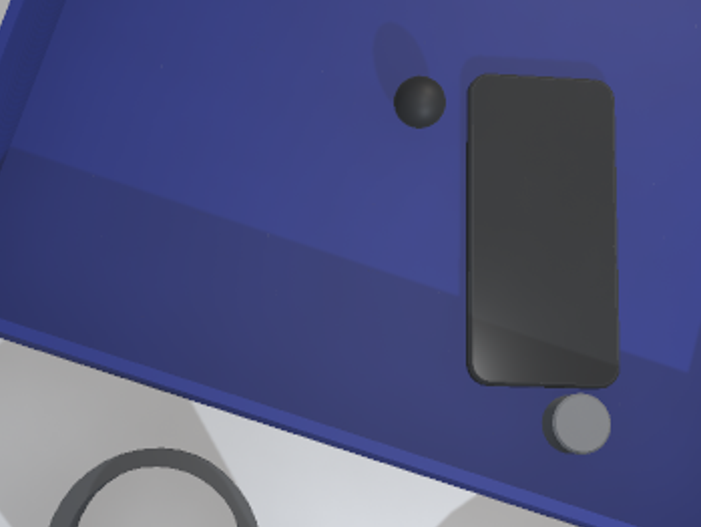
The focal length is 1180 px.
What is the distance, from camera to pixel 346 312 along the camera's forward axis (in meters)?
0.568

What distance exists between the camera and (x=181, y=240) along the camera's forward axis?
0.564 metres

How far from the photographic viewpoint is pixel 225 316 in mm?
561

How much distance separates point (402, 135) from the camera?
585 millimetres

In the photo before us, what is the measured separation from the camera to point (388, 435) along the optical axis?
56.2cm

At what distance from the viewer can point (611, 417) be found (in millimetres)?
577

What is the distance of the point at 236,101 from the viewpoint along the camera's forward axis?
57.7 cm

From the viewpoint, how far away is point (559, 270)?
0.577 m
